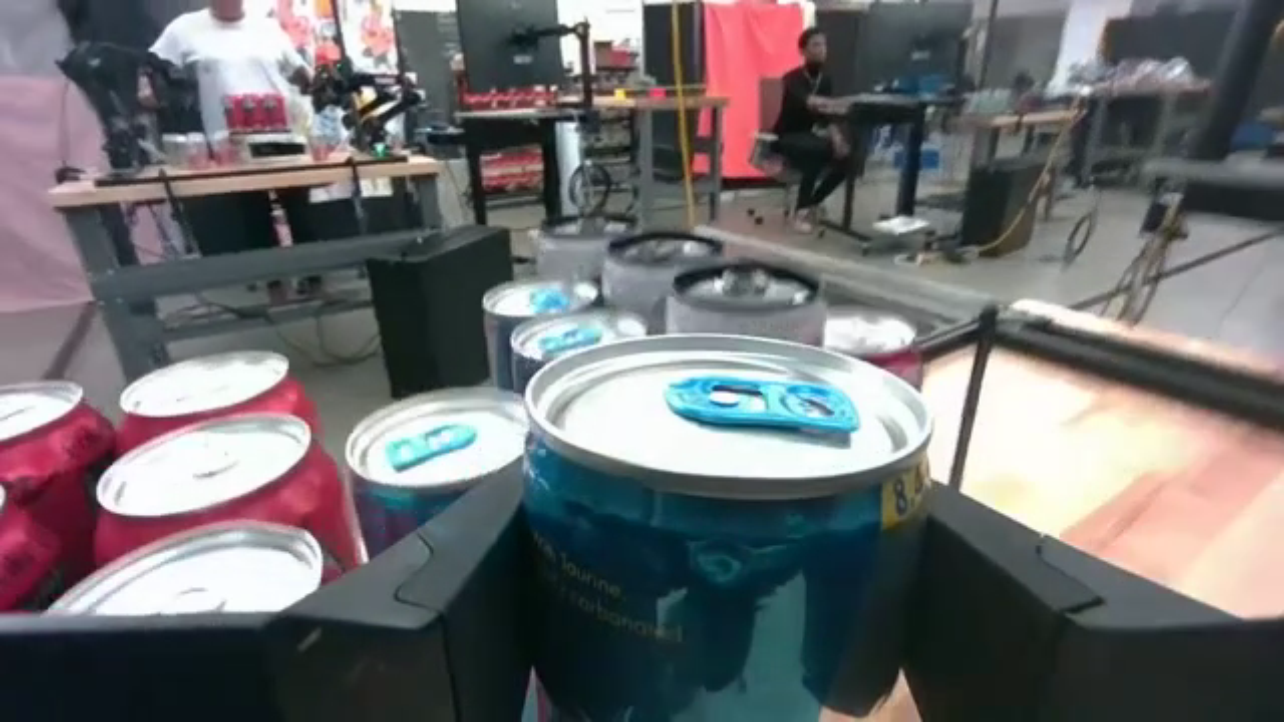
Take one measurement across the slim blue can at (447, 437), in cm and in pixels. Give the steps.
Physical span: about 5.4 cm
Endpoints: (354, 497), (515, 395)
Apparent span = sqrt((515 - 354)^2 + (497 - 395)^2) = 191 px
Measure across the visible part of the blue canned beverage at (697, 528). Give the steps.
Physical span: about 4.6 cm
Endpoints: (532, 528), (921, 528)
Apparent span = 921 - 532 = 389 px
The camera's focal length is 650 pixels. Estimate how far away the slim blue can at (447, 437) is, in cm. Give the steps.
Depth = focal length * physical span / apparent span = 650 * 5.4 / 191 = 18.4 cm
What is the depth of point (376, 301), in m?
2.33
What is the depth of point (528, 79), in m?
3.20
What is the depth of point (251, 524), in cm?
16.2
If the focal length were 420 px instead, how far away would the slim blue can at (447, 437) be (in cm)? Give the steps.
Depth = focal length * physical span / apparent span = 420 * 5.4 / 191 = 11.9 cm
